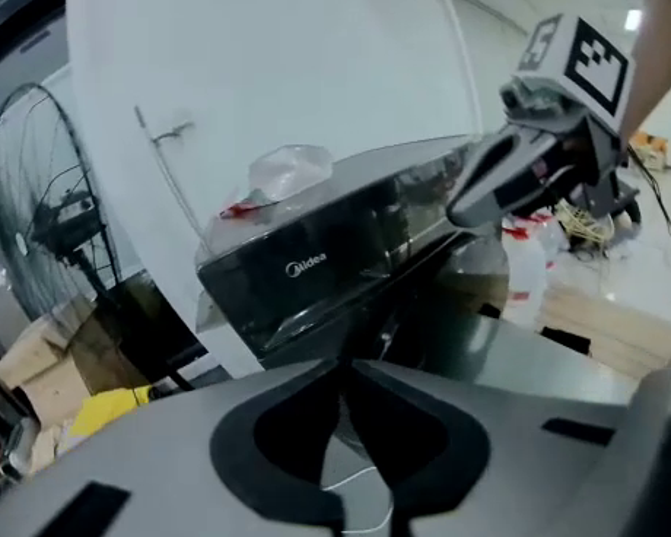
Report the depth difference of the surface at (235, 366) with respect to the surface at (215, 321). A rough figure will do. The surface at (235, 366) is 0.26 m farther back.
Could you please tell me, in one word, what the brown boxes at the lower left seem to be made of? Cardboard
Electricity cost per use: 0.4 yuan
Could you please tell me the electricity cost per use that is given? The electricity cost per use is 0.4 yuan.
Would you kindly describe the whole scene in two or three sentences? A dark Midea appliance sits in the middle of a cluttered indoor space, with a crumpled clear plastic bag resting on top of it. A gripper carrying a black-and-white square marker reaches in from the upper right, while another pair of dark gripper fingers is at the bottom. A large fan, brown boxes and something yellow are on the left, and assorted items lie on the shiny floor to the right.
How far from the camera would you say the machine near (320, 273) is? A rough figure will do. It's roughly 0.25 m from the lens.
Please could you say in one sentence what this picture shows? The picture shows a wide-angle view of a dark Midea appliance with a gripper beside it, in a room with a fan, boxes and various scattered items.
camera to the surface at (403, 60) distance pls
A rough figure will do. It's roughly 0.94 m from the lens.
